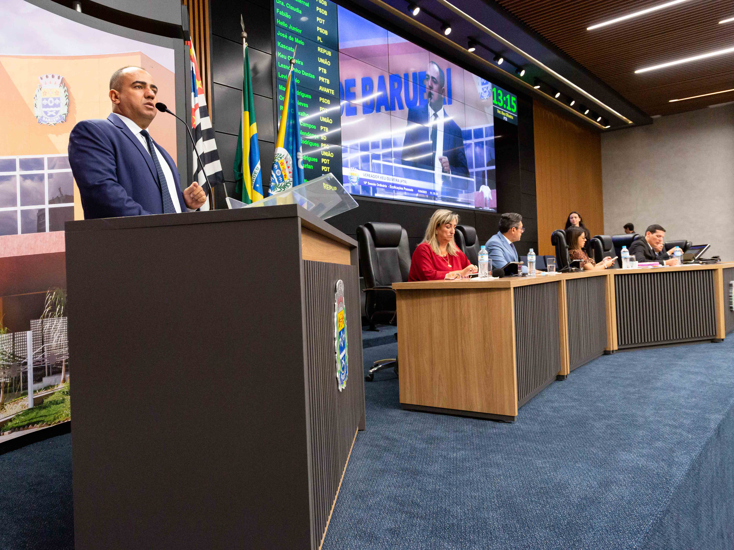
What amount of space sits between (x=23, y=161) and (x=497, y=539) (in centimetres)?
246

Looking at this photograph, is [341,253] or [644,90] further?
[644,90]

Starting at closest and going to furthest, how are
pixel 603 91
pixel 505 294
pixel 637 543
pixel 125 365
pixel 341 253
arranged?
pixel 125 365
pixel 637 543
pixel 341 253
pixel 505 294
pixel 603 91

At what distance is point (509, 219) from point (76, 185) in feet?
9.32

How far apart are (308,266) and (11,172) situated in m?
1.91

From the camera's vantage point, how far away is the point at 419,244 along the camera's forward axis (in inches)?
113

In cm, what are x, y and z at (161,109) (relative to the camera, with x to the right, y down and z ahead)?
(-55, -44, 130)

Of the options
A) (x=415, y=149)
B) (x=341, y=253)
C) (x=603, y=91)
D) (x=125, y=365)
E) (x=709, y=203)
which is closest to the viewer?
(x=125, y=365)

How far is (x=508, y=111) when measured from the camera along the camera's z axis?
803 cm

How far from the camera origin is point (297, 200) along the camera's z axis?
1.38 m

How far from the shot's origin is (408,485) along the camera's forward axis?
1595 millimetres

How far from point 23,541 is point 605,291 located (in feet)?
12.3

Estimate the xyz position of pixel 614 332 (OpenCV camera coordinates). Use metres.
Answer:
(1.88, 0.44, 3.83)

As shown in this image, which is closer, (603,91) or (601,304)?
(601,304)

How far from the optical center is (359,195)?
5.29 metres

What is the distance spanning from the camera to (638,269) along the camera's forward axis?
3.81 metres

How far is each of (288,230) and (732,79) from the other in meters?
10.1

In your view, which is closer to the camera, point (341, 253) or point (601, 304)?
point (341, 253)

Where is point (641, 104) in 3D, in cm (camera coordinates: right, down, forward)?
(512, -319, 940)

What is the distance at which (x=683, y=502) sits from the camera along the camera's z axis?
4.98 ft

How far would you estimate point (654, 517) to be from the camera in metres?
1.32

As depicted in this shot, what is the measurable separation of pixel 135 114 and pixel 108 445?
1102mm

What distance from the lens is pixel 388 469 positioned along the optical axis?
5.70 ft
